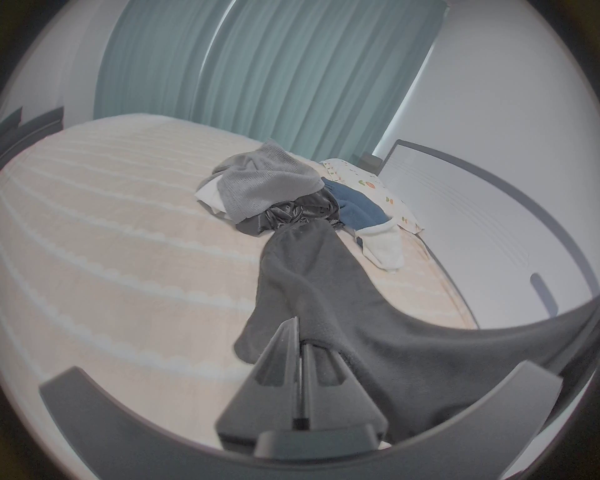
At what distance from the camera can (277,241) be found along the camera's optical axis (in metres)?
0.257

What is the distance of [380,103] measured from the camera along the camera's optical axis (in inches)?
42.37

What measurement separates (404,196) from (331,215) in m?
0.722

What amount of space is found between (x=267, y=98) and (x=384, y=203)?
124.9cm

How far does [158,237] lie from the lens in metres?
0.187

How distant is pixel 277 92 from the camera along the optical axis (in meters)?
1.025

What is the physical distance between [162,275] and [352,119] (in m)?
1.642

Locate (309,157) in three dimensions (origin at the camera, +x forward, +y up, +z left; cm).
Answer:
(139.8, 75.3, -9.2)

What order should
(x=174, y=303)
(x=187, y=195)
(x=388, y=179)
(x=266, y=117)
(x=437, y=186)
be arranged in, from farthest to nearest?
(x=266, y=117) > (x=388, y=179) > (x=437, y=186) > (x=187, y=195) > (x=174, y=303)

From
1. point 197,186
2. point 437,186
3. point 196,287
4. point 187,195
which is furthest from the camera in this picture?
point 437,186

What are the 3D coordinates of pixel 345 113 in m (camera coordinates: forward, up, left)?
(1.157, 1.092, -0.404)

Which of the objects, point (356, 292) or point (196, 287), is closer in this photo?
point (196, 287)

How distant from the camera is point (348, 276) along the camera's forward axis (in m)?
0.244

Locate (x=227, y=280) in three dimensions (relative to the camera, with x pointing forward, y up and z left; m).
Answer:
(0.194, -0.053, 0.092)

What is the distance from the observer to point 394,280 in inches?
14.08

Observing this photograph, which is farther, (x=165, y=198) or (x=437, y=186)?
(x=437, y=186)

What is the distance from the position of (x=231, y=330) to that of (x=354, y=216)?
0.346m

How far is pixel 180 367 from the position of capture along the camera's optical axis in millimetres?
102

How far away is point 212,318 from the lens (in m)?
0.153

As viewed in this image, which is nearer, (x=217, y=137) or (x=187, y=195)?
(x=187, y=195)

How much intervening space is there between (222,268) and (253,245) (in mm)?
69

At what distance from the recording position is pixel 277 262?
214 mm

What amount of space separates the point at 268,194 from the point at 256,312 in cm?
18.9
